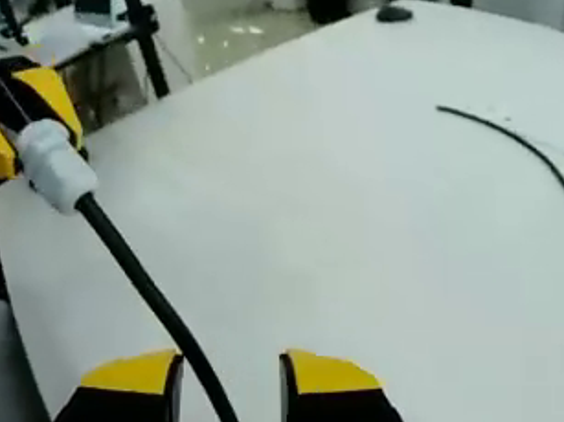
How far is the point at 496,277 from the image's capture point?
0.291m

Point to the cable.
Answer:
(171, 320)

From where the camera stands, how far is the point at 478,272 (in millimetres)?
299

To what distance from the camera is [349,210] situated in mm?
377

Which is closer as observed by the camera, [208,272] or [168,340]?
[168,340]

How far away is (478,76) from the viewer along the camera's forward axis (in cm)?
57.4

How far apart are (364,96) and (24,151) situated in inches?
20.52

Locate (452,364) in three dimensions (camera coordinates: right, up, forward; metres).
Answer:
(0.124, -0.110, 0.243)

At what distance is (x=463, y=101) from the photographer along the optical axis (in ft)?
1.680

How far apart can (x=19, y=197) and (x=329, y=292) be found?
1.460 ft

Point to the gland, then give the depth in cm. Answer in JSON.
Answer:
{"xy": [48, 164], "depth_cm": 10.4}

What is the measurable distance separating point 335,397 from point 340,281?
0.234 m

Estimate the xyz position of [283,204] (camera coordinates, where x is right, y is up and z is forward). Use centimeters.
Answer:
(0.2, 0.6, 39.5)

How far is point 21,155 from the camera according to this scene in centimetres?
10.5

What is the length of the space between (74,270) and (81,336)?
3.44 inches

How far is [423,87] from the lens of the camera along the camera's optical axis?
560 millimetres

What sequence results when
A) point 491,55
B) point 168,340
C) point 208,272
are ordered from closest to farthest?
point 168,340, point 208,272, point 491,55

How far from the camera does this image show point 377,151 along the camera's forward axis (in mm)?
448
